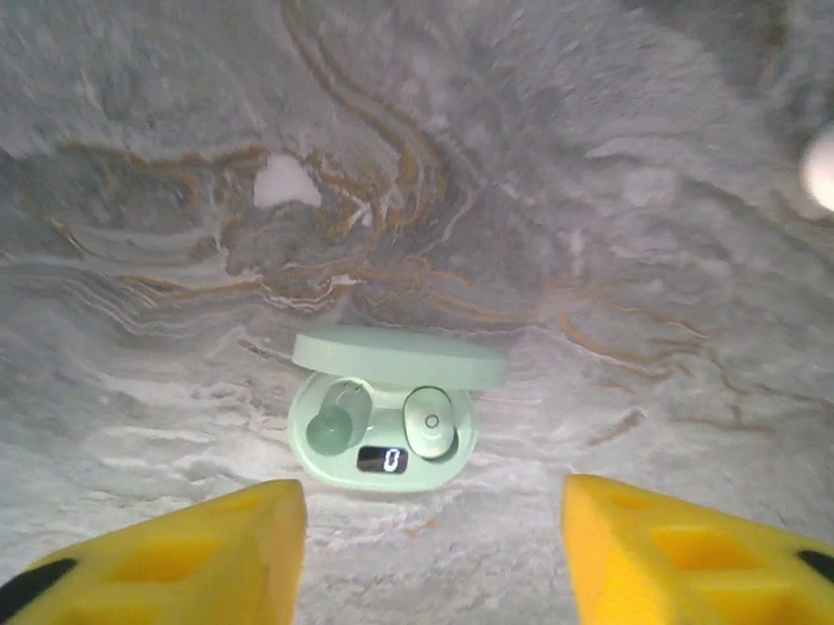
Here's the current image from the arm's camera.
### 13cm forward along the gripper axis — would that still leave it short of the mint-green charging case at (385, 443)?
No

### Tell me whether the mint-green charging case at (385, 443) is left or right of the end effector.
left

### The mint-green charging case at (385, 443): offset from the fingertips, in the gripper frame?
1.4cm to the left; 3.3cm down; 5.7cm forward

